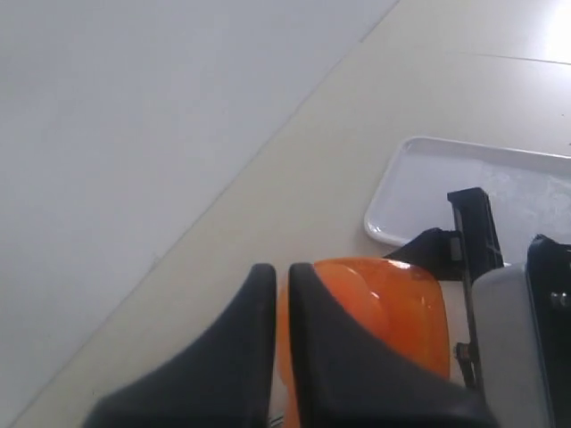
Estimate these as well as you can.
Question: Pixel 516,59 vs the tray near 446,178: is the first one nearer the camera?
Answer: No

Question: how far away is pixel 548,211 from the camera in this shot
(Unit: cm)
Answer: Maybe 46.9 centimetres.

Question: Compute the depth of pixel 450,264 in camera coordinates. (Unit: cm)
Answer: Its depth is about 26.4 centimetres.

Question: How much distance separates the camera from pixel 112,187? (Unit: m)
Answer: About 0.435 metres.

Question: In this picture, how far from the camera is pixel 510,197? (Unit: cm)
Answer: Looks like 49.2 centimetres.

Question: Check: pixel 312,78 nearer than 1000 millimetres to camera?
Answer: Yes

